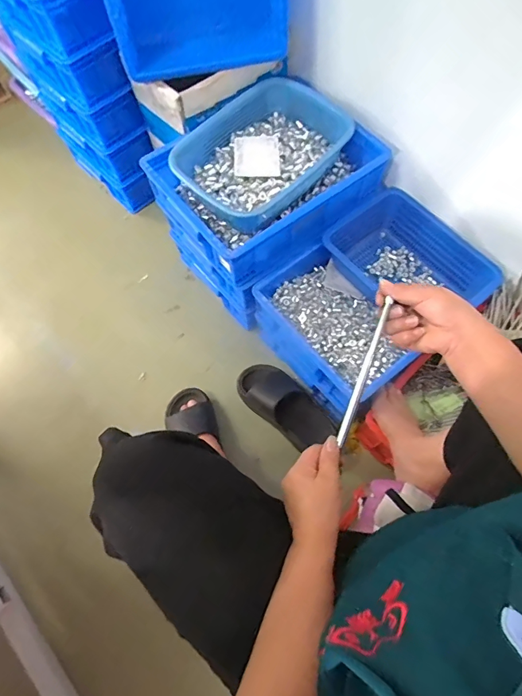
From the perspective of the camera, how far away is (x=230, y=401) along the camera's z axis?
3.081 feet

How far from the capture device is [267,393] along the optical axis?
861mm

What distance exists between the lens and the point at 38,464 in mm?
884

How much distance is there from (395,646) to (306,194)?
0.813 meters

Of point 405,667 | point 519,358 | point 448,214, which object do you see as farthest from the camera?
point 448,214

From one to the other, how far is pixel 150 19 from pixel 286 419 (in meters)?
0.819

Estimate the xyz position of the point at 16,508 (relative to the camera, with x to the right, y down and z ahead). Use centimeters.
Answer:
(-49.2, 32.2, 83.4)

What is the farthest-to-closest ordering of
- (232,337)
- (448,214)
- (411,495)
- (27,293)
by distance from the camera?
(27,293)
(232,337)
(448,214)
(411,495)

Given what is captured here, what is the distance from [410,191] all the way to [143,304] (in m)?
0.686

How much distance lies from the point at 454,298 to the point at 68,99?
925 millimetres

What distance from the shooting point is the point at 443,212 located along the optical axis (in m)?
0.881

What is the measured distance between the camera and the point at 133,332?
1026mm

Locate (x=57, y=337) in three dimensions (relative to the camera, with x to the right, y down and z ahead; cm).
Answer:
(-51.9, -2.7, 105.6)

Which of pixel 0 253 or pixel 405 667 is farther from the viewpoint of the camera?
pixel 0 253

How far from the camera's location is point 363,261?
3.040ft

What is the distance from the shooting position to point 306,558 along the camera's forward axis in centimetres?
42.9

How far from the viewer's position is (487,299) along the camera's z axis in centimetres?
82.9

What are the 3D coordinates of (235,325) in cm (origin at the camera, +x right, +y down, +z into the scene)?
(-6.2, -5.5, 101.5)

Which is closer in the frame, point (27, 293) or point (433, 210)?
point (433, 210)

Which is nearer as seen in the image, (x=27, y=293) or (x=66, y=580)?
(x=66, y=580)

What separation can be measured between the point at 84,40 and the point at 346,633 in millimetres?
1038

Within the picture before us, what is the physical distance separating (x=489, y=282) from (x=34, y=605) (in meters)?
1.074

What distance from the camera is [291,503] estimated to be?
0.470 m
